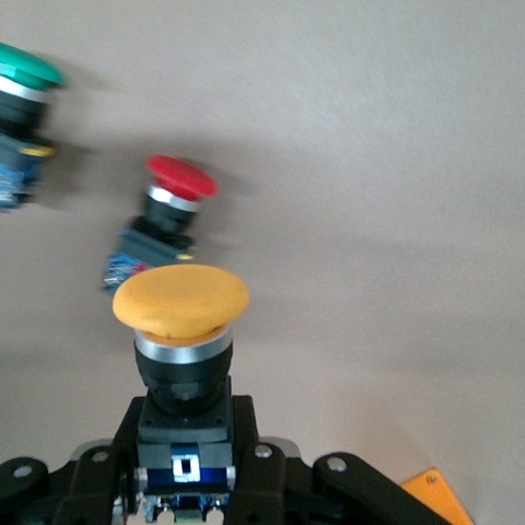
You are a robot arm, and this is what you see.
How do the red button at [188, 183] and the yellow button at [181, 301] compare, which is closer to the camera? The yellow button.
